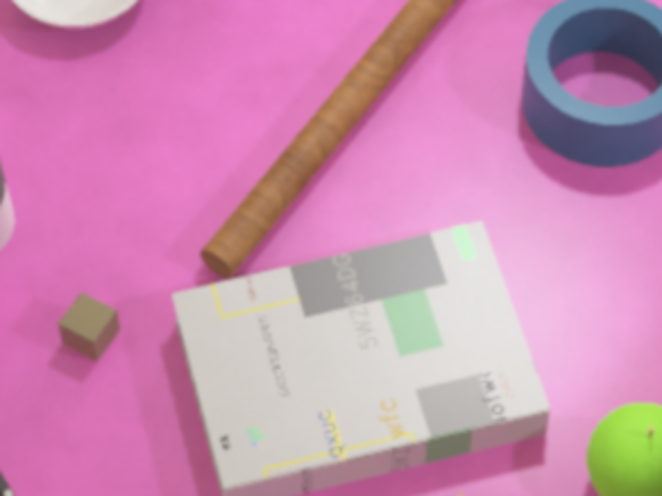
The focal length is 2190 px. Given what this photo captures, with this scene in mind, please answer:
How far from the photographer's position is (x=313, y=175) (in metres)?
1.367

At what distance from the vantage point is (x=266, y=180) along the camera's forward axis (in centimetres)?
134.9

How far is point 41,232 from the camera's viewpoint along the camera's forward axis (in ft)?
4.459

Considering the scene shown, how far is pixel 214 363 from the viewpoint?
1.275 m

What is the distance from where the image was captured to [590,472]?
4.062ft

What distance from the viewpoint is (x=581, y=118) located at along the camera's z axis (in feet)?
4.400
